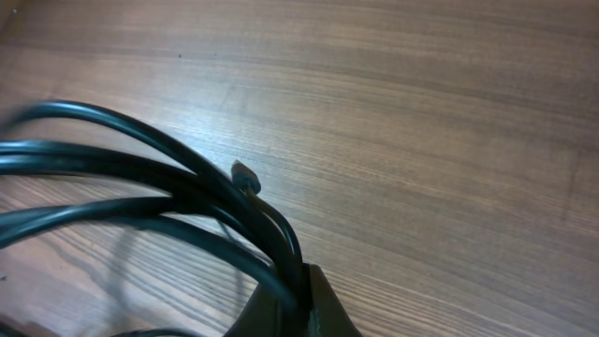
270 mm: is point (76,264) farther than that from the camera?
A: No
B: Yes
B
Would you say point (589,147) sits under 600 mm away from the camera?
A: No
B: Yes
B
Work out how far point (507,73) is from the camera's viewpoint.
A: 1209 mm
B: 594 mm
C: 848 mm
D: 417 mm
D
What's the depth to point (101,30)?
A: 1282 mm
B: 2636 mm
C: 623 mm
C
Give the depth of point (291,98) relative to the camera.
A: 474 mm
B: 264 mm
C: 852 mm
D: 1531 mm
A
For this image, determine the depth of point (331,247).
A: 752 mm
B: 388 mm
B
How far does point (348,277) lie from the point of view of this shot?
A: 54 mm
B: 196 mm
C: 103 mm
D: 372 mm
D
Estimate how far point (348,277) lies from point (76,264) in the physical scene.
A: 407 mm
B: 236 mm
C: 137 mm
A
